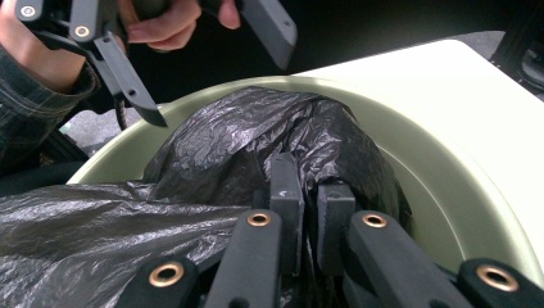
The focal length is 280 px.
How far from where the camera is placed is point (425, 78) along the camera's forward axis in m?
0.462

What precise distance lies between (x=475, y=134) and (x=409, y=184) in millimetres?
299

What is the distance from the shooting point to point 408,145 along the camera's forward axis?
0.154m

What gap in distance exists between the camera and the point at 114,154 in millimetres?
179

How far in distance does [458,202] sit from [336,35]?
1182mm

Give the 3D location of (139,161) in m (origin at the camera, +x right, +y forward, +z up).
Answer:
(-0.090, 0.189, -0.005)

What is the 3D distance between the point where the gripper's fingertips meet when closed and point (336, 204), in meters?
0.038

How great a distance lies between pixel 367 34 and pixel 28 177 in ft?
4.011

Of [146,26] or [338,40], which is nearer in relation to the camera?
[146,26]

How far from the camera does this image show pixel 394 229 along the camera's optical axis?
0.066 m

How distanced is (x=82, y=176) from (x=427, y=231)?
200 mm

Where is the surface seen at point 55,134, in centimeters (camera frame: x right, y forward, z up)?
(-92.1, 118.1, 8.4)

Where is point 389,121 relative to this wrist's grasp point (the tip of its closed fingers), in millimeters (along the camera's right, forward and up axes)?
(59, 47, 25)

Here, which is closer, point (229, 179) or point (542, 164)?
point (229, 179)

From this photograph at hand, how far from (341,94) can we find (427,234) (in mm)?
93

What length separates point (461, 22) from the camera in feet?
3.964

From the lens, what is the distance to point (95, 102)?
1.277 m

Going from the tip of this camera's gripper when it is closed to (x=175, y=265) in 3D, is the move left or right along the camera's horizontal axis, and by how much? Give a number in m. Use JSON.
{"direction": "left", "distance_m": 0.029}

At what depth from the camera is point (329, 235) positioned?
0.080 meters

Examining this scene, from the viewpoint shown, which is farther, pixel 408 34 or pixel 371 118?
pixel 408 34

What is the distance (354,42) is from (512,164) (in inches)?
39.59

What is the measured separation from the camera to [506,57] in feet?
4.150

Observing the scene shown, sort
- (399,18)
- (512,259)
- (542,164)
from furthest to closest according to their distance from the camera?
(399,18), (542,164), (512,259)

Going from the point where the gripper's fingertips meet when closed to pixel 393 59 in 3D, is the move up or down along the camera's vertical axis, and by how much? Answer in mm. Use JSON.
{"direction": "up", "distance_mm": 178}

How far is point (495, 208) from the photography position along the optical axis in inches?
4.44

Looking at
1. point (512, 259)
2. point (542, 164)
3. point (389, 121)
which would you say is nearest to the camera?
point (512, 259)

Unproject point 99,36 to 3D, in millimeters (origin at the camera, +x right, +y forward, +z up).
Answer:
(-85, 137, 58)
